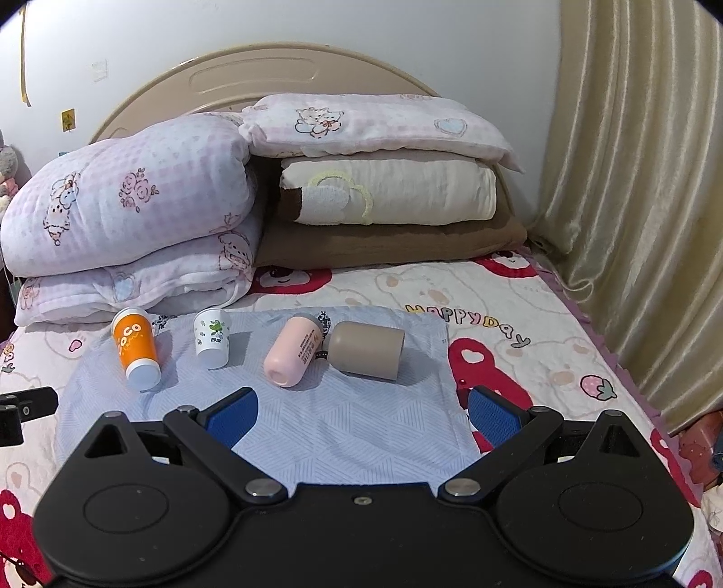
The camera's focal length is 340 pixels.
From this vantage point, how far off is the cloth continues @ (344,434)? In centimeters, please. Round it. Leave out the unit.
42
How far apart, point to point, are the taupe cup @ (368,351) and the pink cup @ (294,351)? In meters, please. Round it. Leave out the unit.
0.11
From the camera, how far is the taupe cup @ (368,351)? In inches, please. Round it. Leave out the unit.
18
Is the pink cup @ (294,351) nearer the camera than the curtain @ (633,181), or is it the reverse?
pink cup
